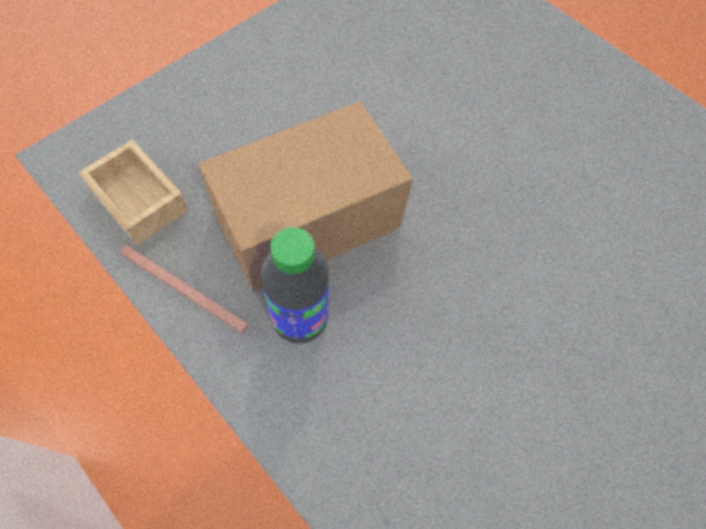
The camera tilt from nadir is 28 degrees.
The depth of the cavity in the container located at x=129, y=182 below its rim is 2.3 cm.
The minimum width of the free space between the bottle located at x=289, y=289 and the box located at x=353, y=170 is 1.5 cm.
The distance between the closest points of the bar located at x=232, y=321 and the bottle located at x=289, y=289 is 2.2 cm.
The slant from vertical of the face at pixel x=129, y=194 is 90 degrees.
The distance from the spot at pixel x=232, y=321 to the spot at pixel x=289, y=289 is 11.4 cm.
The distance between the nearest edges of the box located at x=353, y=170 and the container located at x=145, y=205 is 2.8 cm.
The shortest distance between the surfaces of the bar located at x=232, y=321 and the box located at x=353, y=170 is 2.9 cm.
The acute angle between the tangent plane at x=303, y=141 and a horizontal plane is 0 degrees.
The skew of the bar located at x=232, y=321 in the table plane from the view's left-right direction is 32 degrees.
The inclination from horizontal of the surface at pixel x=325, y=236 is 90 degrees.
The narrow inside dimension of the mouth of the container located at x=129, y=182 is 4.8 cm.
